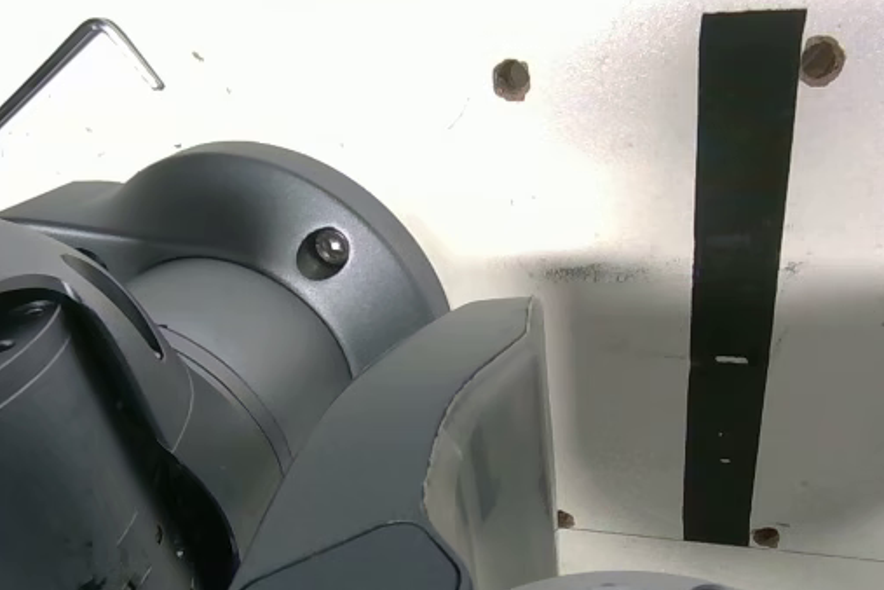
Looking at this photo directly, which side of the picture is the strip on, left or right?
right

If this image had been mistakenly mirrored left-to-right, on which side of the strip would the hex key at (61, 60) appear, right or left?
right

